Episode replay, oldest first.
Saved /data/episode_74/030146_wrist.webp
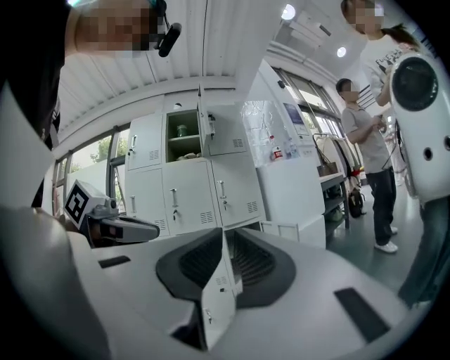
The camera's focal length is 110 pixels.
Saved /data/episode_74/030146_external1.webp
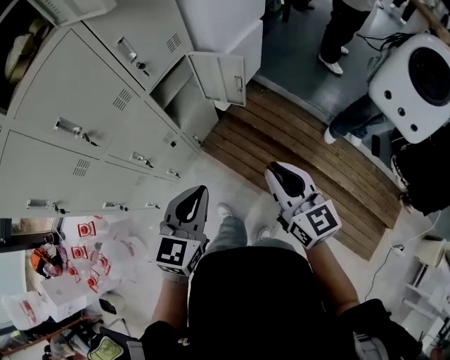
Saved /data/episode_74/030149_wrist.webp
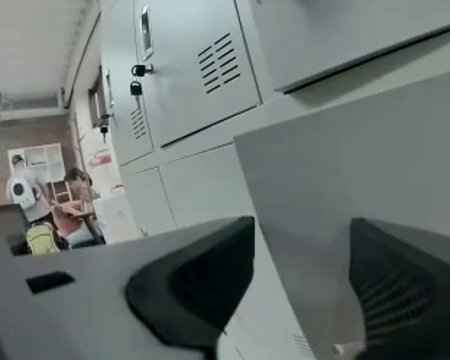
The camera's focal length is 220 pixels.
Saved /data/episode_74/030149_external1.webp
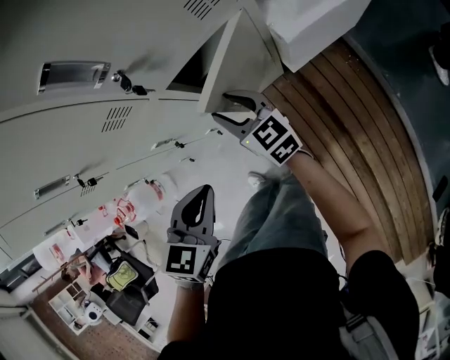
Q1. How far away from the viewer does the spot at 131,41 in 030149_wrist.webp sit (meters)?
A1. The depth is 0.434 meters.

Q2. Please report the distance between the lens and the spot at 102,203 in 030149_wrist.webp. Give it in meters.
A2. 1.394 meters or so.

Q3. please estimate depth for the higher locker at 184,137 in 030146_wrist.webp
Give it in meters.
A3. Roughly 0.725 meters.

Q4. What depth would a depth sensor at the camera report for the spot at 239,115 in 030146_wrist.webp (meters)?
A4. It's roughly 0.784 meters from the lens.

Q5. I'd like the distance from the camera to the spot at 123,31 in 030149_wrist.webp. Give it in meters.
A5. About 0.459 meters.

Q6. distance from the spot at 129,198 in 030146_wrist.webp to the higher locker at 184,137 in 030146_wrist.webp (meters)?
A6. About 0.567 meters apart.

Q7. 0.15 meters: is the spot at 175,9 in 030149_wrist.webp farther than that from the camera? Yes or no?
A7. Yes

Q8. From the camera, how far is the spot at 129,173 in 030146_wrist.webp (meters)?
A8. Roughly 0.564 meters from the viewpoint.

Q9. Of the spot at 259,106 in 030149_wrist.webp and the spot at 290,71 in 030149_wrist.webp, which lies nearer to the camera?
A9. Closer: the spot at 290,71 in 030149_wrist.webp

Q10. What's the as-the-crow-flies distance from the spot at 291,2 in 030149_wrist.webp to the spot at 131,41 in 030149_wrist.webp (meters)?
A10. Looks like 0.422 meters.

